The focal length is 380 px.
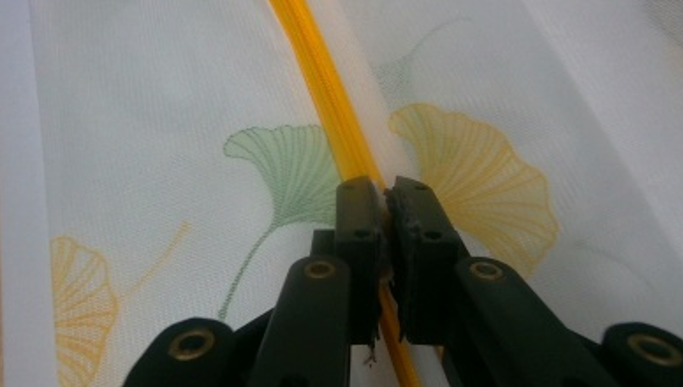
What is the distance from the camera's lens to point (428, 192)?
0.294ft

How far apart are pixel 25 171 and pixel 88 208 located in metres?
0.03

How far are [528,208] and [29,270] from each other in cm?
15.2

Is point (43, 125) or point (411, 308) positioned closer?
point (411, 308)

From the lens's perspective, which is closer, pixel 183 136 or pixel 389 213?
pixel 389 213

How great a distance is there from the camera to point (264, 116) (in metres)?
0.13

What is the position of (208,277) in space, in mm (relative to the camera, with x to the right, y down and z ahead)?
(-39, 24, 111)

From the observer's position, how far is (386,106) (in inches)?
5.10

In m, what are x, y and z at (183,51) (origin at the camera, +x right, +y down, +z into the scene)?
(-0.058, -0.052, 0.141)

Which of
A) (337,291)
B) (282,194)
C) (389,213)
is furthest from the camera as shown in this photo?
(282,194)

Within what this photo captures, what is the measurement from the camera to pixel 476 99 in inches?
5.09

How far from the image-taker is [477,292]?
6.3 cm

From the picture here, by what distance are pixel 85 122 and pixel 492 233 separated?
13.9 cm

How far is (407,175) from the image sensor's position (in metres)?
0.12

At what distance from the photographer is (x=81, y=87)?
13.7 cm

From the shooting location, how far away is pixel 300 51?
13.9 centimetres

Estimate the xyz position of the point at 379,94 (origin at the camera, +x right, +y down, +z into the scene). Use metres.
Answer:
(0.013, -0.034, 0.131)

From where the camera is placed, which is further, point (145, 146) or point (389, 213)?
point (145, 146)

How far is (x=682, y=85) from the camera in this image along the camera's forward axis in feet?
0.42

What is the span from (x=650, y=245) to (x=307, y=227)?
0.10 m

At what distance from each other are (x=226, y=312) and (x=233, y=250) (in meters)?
0.02

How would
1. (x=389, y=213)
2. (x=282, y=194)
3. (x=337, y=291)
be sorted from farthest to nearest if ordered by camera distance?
(x=282, y=194) > (x=389, y=213) > (x=337, y=291)
